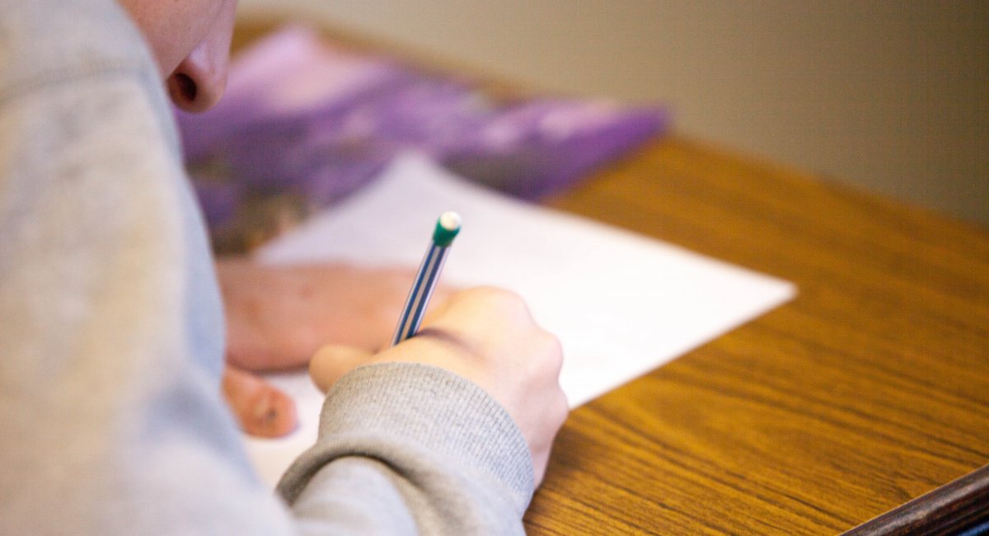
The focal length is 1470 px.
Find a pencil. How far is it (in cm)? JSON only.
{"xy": [426, 277], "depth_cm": 53.9}
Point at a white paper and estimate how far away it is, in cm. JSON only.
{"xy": [536, 261], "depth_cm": 72.8}
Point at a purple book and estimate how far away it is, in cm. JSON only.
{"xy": [367, 122], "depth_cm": 92.0}
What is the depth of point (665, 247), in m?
0.737
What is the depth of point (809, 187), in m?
0.809
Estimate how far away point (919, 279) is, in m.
0.698
